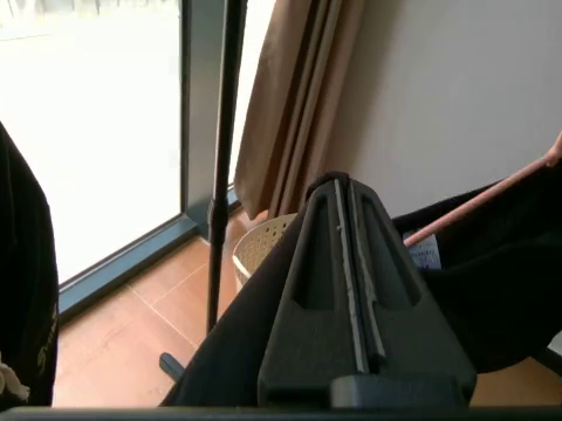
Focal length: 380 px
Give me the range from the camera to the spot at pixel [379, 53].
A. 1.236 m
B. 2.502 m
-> A
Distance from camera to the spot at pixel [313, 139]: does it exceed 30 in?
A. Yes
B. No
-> A
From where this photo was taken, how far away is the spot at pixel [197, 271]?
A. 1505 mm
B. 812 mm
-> A
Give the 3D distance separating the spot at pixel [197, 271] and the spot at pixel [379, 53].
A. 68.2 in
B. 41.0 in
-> B
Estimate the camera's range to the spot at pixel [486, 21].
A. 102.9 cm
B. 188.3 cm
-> A
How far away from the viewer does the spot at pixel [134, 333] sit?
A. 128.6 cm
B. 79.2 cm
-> A
